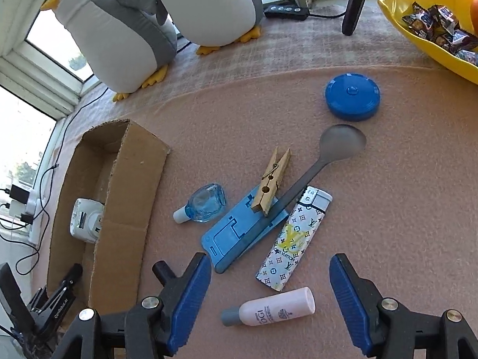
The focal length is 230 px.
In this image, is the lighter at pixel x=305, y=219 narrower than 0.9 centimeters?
No.

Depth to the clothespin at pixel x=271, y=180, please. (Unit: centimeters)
That's 17.9 centimeters.

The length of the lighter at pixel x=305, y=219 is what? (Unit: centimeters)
Roughly 8.1 centimeters at its longest.

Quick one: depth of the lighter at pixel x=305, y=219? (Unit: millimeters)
The camera is 168 millimeters from the lighter at pixel x=305, y=219.

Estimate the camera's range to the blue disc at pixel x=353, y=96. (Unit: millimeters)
Its depth is about 180 millimeters.

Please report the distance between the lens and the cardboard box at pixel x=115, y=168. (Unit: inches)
Maybe 7.1 inches.

